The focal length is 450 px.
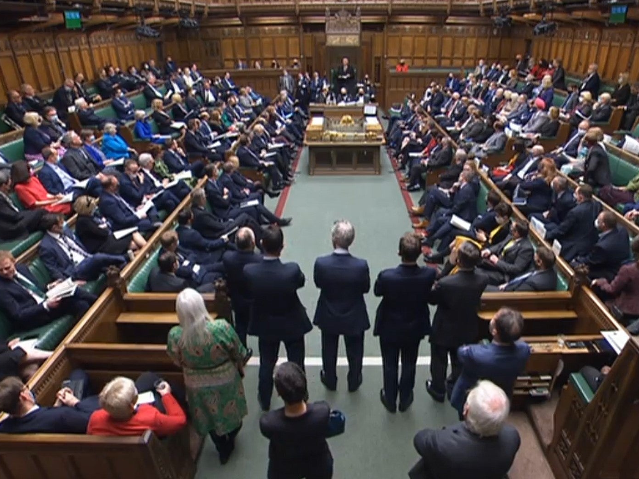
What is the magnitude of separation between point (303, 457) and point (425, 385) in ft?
5.49

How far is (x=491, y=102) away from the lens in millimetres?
10986

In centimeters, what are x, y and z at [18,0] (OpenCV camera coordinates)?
(-504, -402, 778)

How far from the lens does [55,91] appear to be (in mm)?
9678

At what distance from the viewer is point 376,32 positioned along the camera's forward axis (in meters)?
16.4

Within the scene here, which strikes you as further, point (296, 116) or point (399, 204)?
point (296, 116)

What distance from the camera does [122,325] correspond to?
344 centimetres

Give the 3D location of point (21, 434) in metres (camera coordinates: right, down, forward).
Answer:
(-1.33, 0.87, 2.07)

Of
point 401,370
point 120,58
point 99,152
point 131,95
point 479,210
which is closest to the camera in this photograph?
point 401,370

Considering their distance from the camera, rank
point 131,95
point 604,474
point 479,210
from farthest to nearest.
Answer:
1. point 131,95
2. point 479,210
3. point 604,474

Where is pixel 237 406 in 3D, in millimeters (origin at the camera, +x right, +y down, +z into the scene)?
(-477, 973, 2642)

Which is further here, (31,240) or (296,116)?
(296,116)

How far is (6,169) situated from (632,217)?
23.4 ft

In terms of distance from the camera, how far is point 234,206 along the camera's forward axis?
627 cm

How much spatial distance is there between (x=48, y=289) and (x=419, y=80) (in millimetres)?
14384

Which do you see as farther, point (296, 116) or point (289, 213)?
point (296, 116)

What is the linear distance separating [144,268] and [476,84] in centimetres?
1189

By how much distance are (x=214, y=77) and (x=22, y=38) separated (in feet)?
20.4

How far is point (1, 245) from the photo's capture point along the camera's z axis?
463cm

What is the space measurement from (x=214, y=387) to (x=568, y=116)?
339 inches

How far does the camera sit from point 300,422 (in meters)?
1.94

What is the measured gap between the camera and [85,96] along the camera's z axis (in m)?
10.0

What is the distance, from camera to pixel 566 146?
713 centimetres
